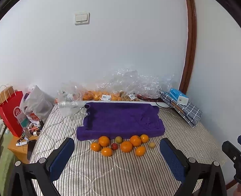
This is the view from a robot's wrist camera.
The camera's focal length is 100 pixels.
As far as I can tell, the fruits @ <122, 145> are 32 centimetres from the camera.
Relative to the camera, pixel <112, 96> sits at a depth of 60 centimetres.
Relative to the camera, pixel <138, 151> sits at a depth of 30 centimetres.
In this image, the depth of pixel <128, 194> is roughly 19 centimetres.
Out of pixel <182, 59> and pixel <200, 65>, closest to the camera is pixel <200, 65>.
Measured from the camera, pixel <148, 101> is 63 centimetres away.
